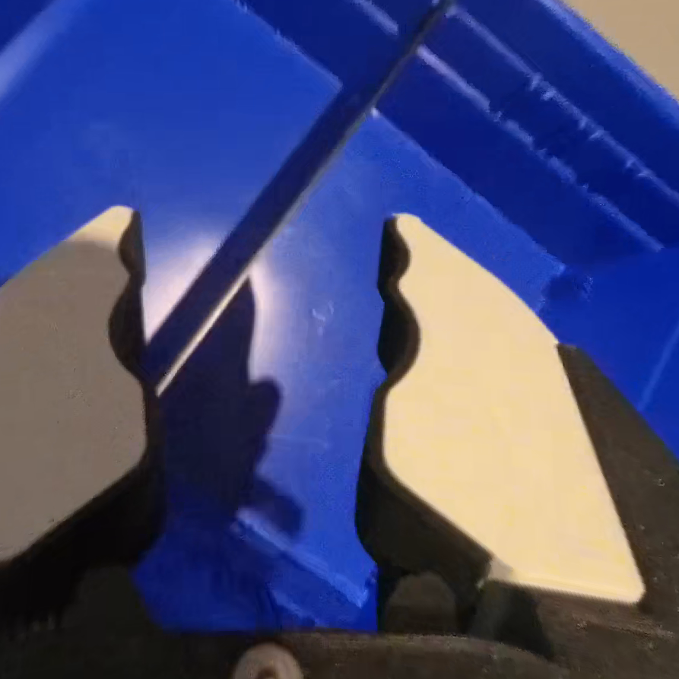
### From the camera, how far is pixel <14, 487>?
Depth: 6.6 cm.

### In the actual world, pixel <676, 544> is how far from pixel <46, 366>?
7.6 cm

### Range to pixel <564, 207>?
That's 27.4 cm.

### How long would a straight line from pixel <564, 207> to pixel <520, 134> be?
Straight line: 4.3 cm.

